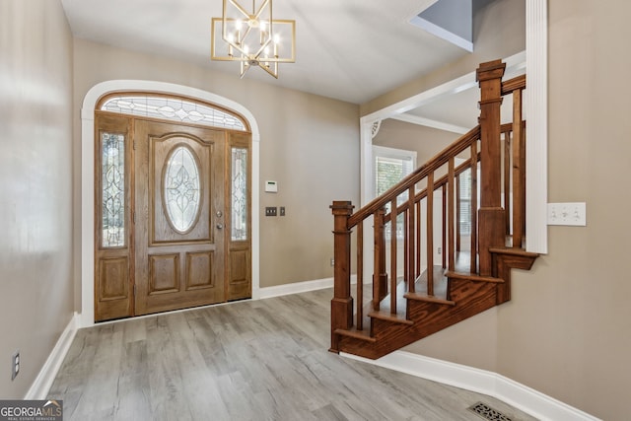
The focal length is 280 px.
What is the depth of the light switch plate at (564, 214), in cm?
147.0
